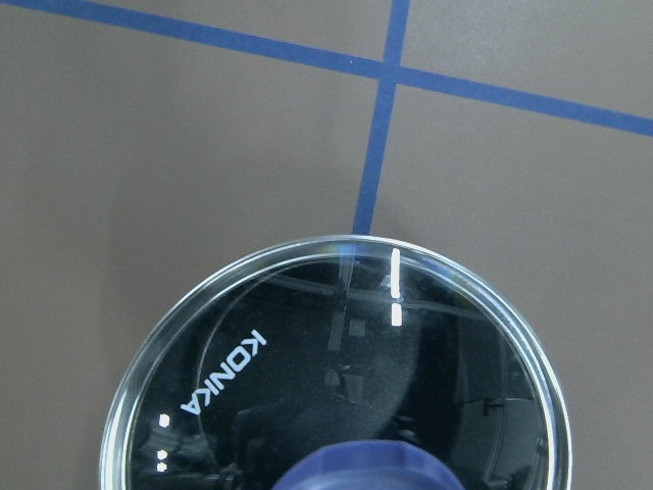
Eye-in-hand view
[INFO] the surface at (625, 151) distance from the surface at (152, 182) (centimeters): 27
[INFO] spatial distance the surface at (104, 331) to the surface at (83, 124) (centimeters): 11
[INFO] the surface at (395, 94) / the surface at (41, 86) distance (centimeters): 19
[INFO] depth to the surface at (152, 182) (centimeters): 25
[INFO] the surface at (83, 124) camera distance (centimeters): 25
